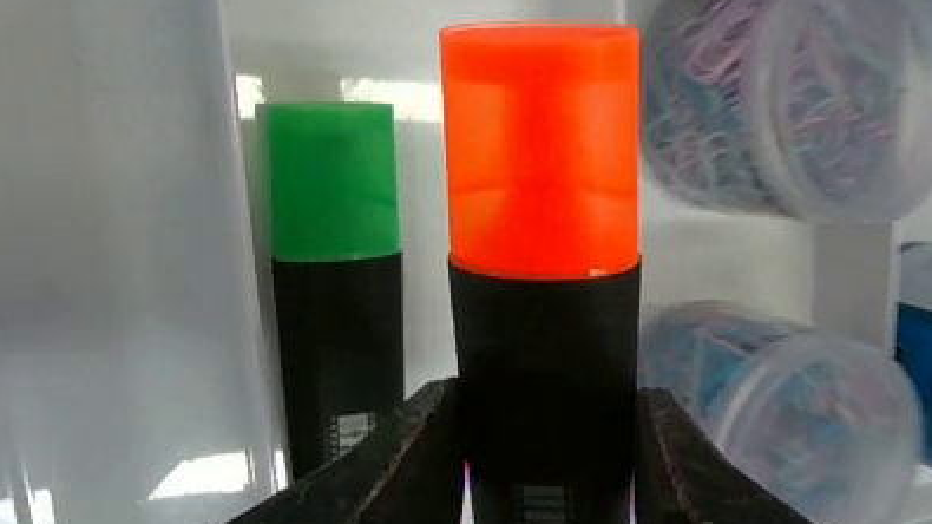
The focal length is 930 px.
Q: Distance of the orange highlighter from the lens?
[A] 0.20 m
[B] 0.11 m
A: [B] 0.11 m
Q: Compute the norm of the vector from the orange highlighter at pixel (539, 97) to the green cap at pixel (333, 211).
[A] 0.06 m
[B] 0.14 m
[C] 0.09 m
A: [C] 0.09 m
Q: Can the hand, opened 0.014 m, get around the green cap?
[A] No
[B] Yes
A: [A] No
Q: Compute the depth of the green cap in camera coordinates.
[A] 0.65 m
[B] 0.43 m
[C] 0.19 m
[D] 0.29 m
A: [C] 0.19 m
